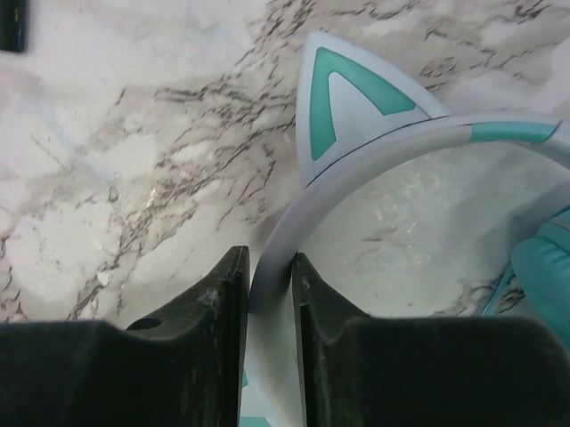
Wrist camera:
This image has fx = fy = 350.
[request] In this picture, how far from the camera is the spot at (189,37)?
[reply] It's roughly 14.2 centimeters from the lens.
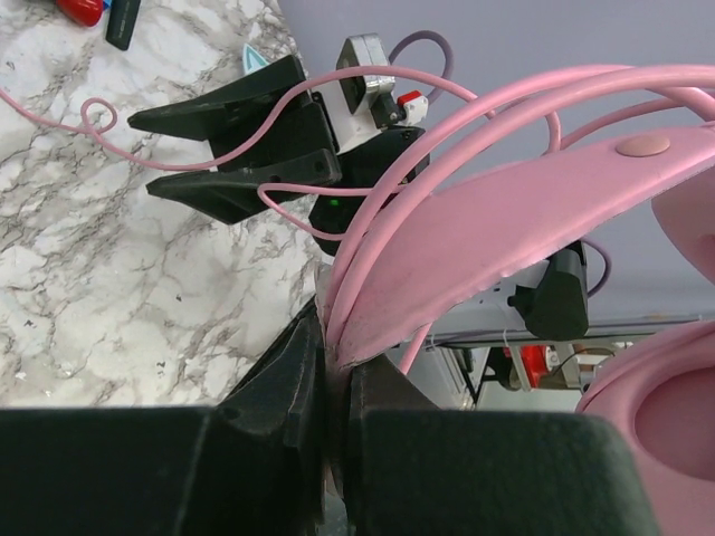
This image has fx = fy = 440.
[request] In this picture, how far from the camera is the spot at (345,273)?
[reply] It's roughly 11.9 centimeters from the lens.
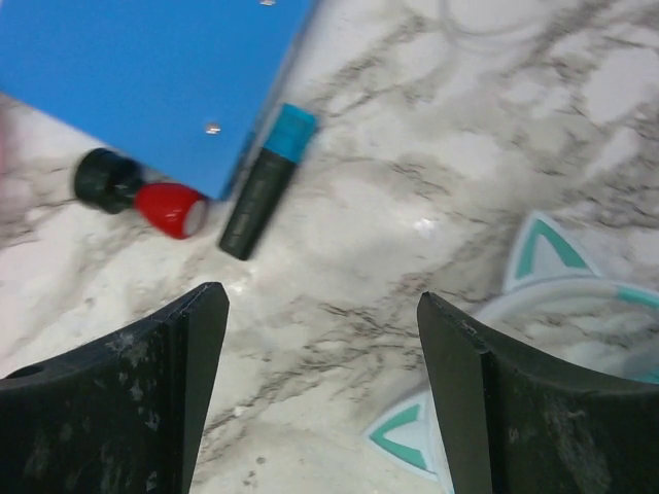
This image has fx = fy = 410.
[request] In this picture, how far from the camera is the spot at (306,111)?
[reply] It's roughly 27.2 centimeters from the lens.
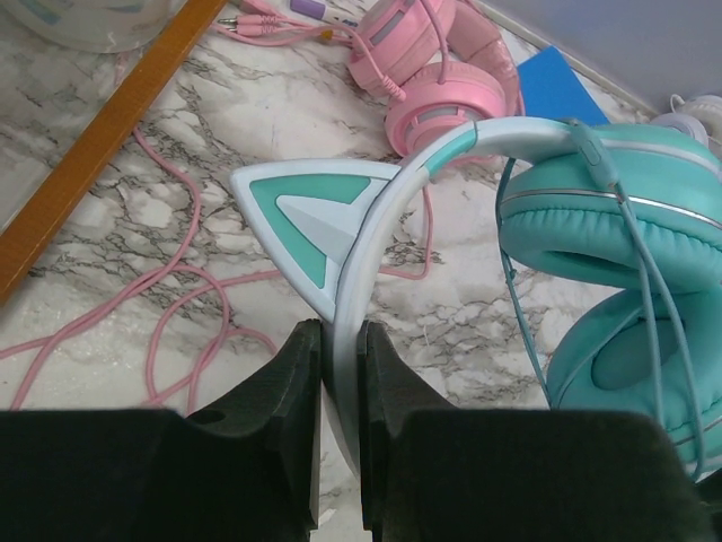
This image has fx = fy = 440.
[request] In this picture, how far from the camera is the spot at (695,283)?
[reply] It's roughly 15.2 centimeters from the lens.
